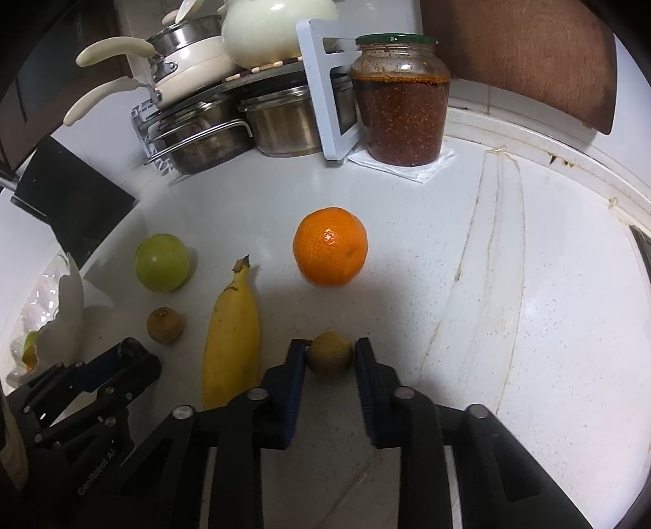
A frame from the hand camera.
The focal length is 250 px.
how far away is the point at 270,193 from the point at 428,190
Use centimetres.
15.9 centimetres
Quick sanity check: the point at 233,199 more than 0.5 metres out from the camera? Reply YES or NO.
NO
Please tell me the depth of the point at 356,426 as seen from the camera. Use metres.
0.105 metres
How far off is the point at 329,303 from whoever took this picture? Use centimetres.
15.2 centimetres
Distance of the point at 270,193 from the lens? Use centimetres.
25.0 centimetres
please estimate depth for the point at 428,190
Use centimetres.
21.1 centimetres
